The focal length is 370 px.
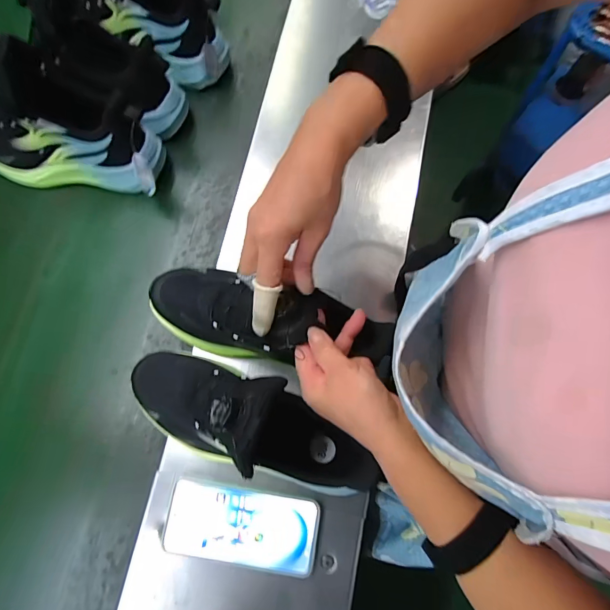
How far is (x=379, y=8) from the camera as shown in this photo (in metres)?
0.61

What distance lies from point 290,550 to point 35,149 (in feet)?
1.88

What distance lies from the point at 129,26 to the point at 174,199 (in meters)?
0.22

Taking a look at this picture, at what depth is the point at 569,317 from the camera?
0.17 meters

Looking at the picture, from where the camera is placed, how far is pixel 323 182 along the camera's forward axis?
0.28m

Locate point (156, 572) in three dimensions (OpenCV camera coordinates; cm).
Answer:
(-15.9, 28.7, 36.7)

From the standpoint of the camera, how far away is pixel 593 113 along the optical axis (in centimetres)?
21.6

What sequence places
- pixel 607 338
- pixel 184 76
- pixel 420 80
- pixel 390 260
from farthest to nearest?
pixel 184 76, pixel 390 260, pixel 420 80, pixel 607 338

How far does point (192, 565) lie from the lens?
36.3cm

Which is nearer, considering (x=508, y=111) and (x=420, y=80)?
(x=420, y=80)

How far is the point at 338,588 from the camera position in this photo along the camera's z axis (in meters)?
0.37

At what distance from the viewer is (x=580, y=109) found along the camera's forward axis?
1038 millimetres

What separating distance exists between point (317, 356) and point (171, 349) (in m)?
0.23

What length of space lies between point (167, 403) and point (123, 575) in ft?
0.67

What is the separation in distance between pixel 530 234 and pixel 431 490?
174 mm

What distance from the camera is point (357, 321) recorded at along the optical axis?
1.124 feet

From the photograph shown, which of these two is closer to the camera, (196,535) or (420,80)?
(420,80)

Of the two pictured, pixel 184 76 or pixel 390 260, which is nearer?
pixel 390 260

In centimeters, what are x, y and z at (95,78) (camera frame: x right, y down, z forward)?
(-25.9, -27.4, 49.0)

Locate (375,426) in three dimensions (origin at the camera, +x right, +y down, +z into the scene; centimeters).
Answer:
(5.1, 9.0, 26.6)

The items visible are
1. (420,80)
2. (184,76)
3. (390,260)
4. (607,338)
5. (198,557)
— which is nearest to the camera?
(607,338)

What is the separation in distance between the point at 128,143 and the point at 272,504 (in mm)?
454

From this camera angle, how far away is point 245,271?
321 millimetres
